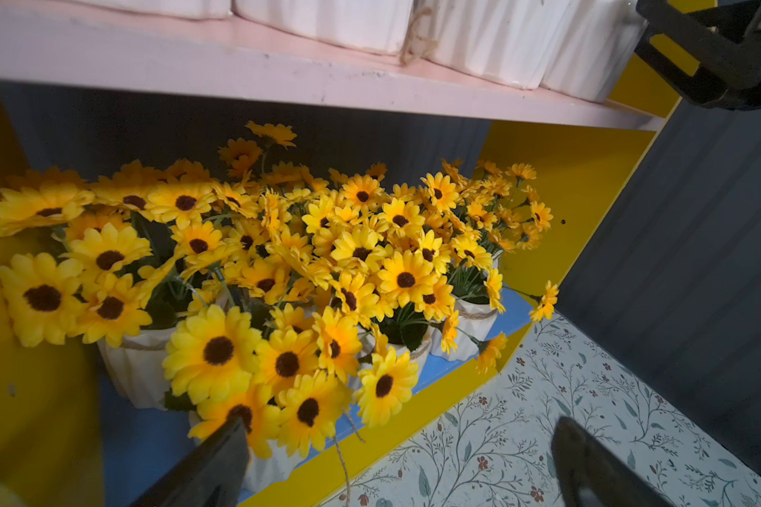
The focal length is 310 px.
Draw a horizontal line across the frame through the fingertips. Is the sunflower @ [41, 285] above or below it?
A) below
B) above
B) above

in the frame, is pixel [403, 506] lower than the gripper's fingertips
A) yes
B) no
A) yes

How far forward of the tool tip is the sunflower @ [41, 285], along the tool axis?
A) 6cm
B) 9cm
A) 6cm

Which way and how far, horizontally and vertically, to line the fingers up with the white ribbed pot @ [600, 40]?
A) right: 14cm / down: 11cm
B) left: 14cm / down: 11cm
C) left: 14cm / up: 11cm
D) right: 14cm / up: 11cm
D) right: 14cm / up: 11cm

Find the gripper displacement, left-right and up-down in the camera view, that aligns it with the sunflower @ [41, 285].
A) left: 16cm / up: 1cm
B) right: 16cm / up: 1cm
A) left: 16cm / up: 1cm

